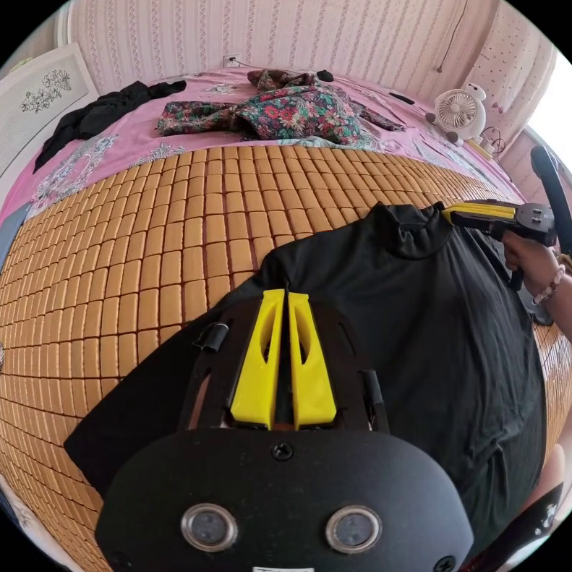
<question>how far away is point 191,197 from the camera in this shot
Answer in m. Leave out the unit.</question>
<answer>0.218</answer>
<question>Checking: how far is point 458,389 from point 440,444 (m)? Leave out the unit.</question>
<answer>0.062</answer>
<question>Work out how far point 458,389 is from the camera's viewpoint. Answer in m. Leave out the unit.</question>
<answer>0.153</answer>
